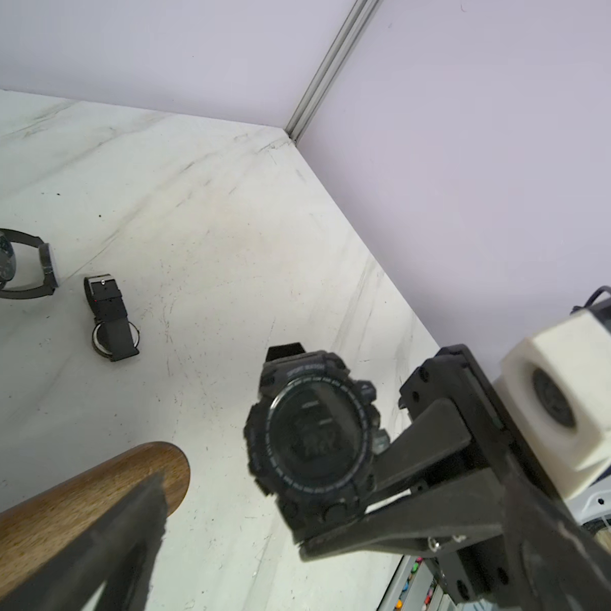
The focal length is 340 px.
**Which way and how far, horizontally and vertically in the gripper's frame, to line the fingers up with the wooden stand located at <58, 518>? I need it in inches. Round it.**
6 inches to the left, then 4 inches down

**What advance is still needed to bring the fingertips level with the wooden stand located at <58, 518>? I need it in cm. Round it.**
6 centimetres

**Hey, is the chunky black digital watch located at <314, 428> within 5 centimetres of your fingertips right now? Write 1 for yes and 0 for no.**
1

